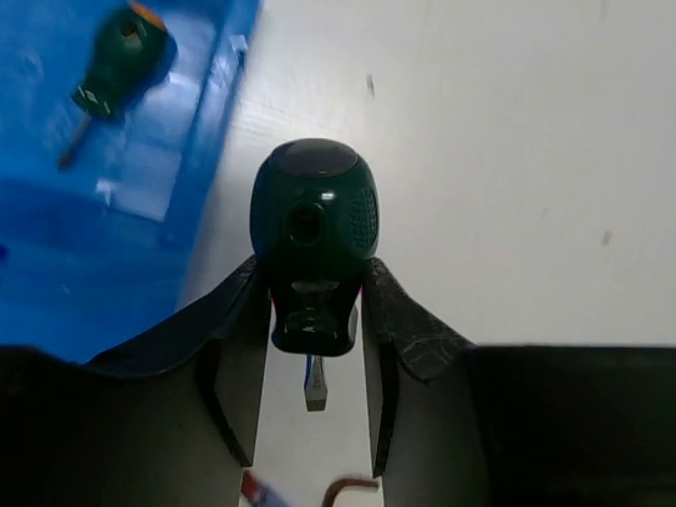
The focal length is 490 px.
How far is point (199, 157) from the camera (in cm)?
24.5
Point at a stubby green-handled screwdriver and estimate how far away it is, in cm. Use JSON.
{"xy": [132, 39], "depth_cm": 24.7}
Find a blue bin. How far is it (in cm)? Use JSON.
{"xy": [112, 236], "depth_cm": 28.0}
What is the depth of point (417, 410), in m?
0.060
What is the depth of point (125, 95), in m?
0.260
